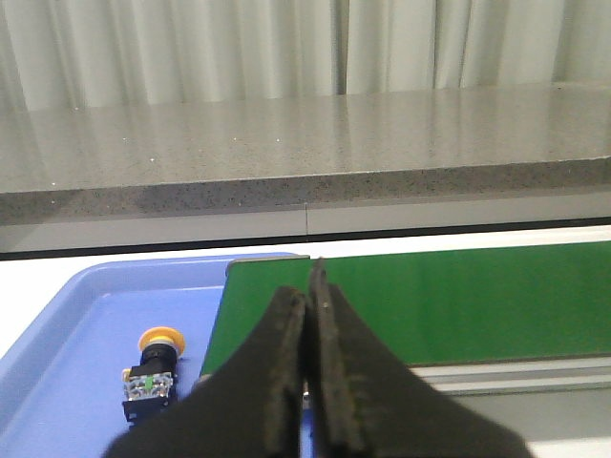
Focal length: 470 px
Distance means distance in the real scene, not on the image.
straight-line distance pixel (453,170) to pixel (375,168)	3.8 inches.
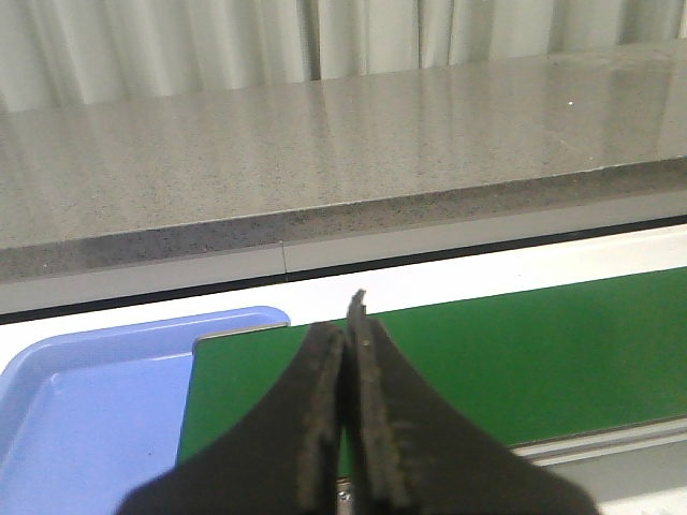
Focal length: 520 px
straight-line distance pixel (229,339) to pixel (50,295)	11.1 inches.
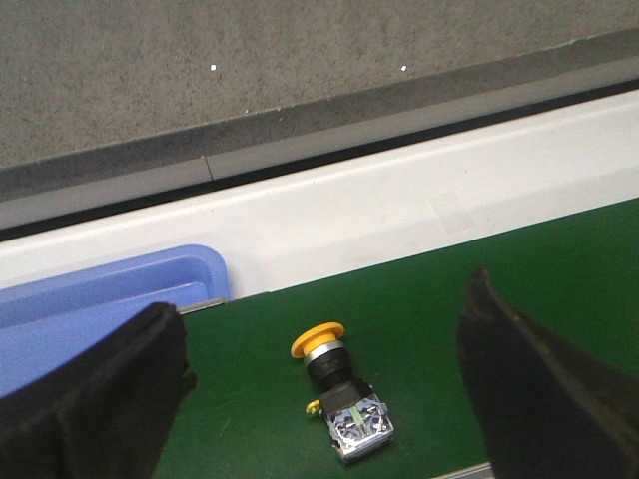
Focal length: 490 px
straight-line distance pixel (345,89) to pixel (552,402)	16.5 inches.
